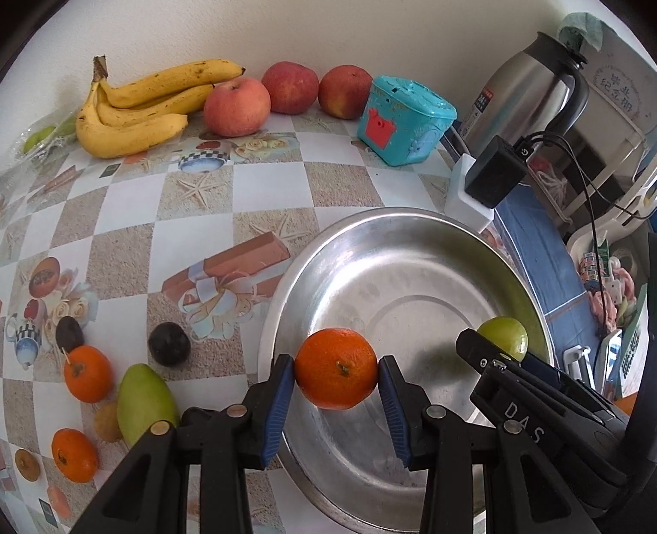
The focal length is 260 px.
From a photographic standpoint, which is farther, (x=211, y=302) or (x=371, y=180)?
(x=371, y=180)

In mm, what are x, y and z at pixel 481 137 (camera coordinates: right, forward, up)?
(226, 314, 202)

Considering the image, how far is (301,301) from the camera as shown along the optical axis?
15.2 cm

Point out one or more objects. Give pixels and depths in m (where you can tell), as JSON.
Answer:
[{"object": "orange tangerine", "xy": [335, 367], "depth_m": 0.107}, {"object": "steel kettle", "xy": [526, 89]}, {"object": "steel bowl", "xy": [415, 265], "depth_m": 0.206}, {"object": "teal toy box", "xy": [404, 121], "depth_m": 0.224}, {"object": "green mango", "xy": [145, 402], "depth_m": 0.094}, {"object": "white block", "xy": [464, 202], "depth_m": 0.233}]

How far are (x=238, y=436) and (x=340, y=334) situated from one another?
66mm

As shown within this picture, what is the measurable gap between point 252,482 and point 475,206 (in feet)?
0.968

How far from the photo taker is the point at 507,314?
0.197 m

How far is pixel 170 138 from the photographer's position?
221 mm

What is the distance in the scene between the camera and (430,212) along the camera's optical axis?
7.83 inches

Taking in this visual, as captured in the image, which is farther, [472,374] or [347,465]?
[472,374]

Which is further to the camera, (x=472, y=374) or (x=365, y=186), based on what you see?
(x=365, y=186)

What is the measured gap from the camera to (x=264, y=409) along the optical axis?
76mm

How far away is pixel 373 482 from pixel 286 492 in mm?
53

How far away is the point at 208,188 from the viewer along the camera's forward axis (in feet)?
0.670

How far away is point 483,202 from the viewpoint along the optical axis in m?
0.233

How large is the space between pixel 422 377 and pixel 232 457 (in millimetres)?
148

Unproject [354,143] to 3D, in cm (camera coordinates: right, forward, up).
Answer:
(2.9, 28.2, 14.4)

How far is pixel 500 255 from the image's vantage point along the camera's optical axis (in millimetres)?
197
